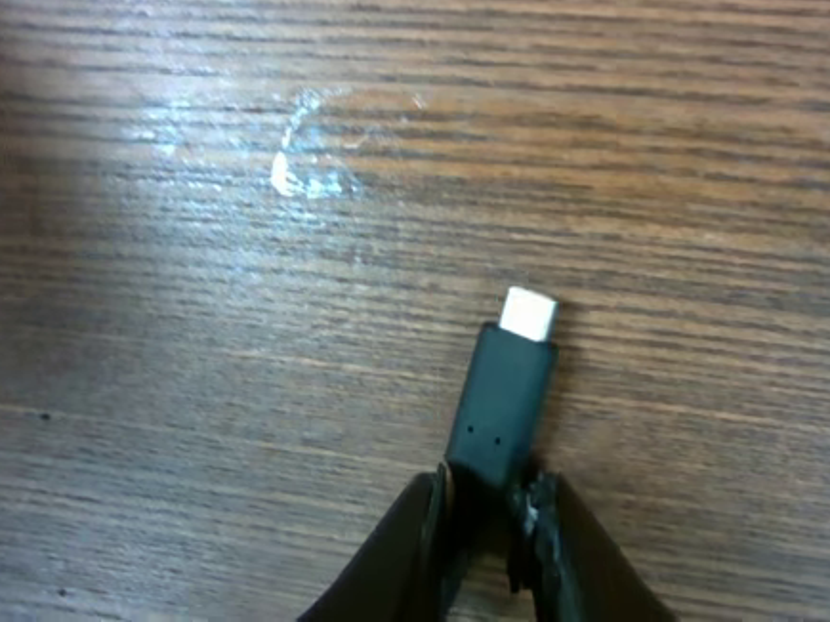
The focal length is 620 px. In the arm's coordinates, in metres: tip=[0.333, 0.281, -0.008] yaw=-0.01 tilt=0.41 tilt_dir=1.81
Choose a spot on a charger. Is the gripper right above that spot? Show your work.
Charger: at (506, 390)
Going straight down, the gripper lands at: (490, 503)
Offset right in the picture: about 0.003 m
Offset up in the picture: about 0.018 m
Picture right, in the arm's axes = (cos(yaw), sin(yaw)) = (cos(-0.01), sin(-0.01)) = (1.000, -0.010)
Picture up, in the arm's axes = (-sin(yaw), cos(yaw)) = (0.010, 1.000)
Move = offset right * picture right + offset up * picture up = 0.003 * (1.000, -0.010) + 0.018 * (0.010, 1.000) = (0.003, 0.018) m
New position = tip + move = (0.333, 0.281) + (0.003, 0.018) = (0.336, 0.299) m
Distance to move = sqrt(0.003^2 + 0.018^2) = 0.018 m
Lined up (within 0.02 m)? 0.018 < 0.02, so yes
